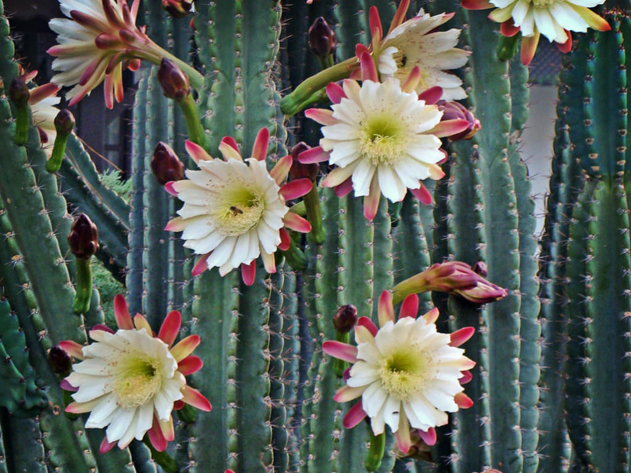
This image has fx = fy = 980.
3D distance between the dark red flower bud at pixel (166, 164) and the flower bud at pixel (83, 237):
10.6 centimeters
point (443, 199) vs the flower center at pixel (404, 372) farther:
point (443, 199)
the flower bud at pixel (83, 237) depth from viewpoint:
92.1 centimeters
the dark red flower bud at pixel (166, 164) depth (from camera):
95.2 centimeters
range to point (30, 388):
96.4 centimeters
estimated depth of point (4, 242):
97.5 centimeters
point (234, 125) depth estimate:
98.9 centimeters
